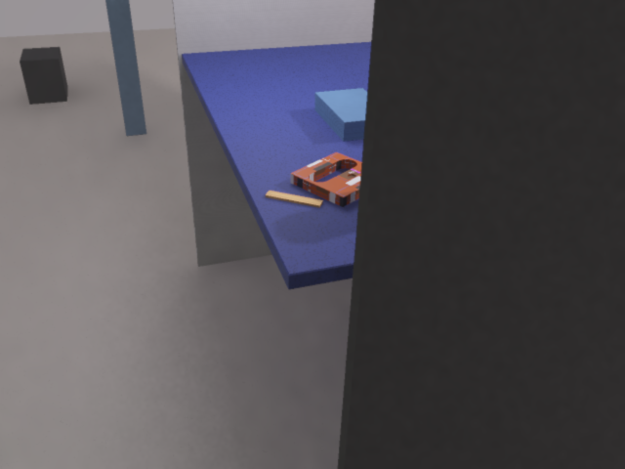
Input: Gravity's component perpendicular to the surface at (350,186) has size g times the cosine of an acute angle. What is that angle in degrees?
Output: 1
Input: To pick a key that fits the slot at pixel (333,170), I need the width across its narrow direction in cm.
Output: 4.1
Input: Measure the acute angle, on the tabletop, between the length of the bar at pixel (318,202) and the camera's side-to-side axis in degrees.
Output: 19
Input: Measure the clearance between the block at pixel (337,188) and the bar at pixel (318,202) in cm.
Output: 1.4
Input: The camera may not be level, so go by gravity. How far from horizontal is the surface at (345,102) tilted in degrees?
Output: 0
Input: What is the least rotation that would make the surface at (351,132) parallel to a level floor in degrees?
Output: 90
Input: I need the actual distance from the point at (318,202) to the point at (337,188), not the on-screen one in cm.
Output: 4.6
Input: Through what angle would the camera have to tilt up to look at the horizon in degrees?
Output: 33
